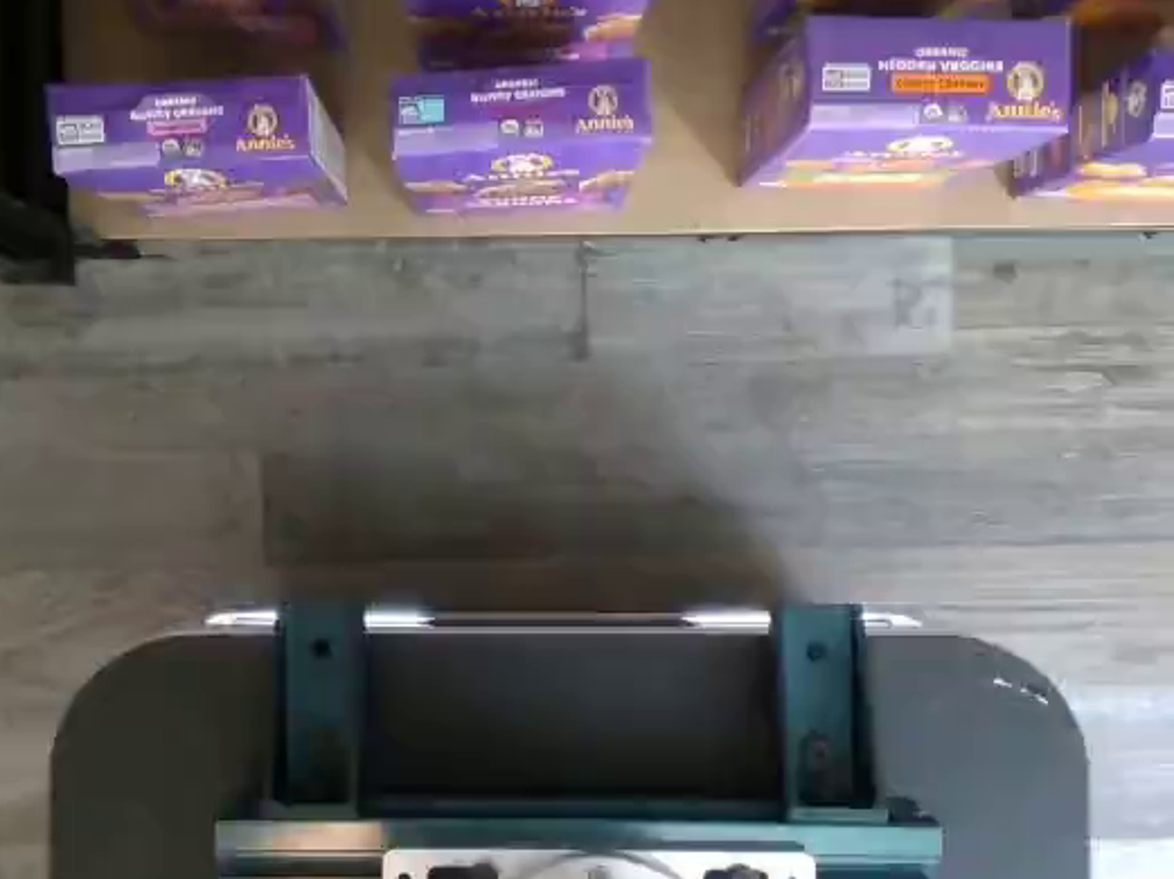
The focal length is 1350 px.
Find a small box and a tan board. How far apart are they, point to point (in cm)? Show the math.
Small box: pixel (510, 138), depth ~ 72.3 cm
Tan board: pixel (686, 194), depth ~ 92.5 cm
Difference across the image ~ 12.6 cm
Depth difference = 92.5 - 72.3 = 20.2 cm
Total distance = sqrt(difference across the image**2 + depth difference**2) = sqrt(12.6**2 + 20.2**2) = 23.8 cm
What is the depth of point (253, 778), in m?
0.660
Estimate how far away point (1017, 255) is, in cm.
98.9
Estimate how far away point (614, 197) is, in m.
0.873
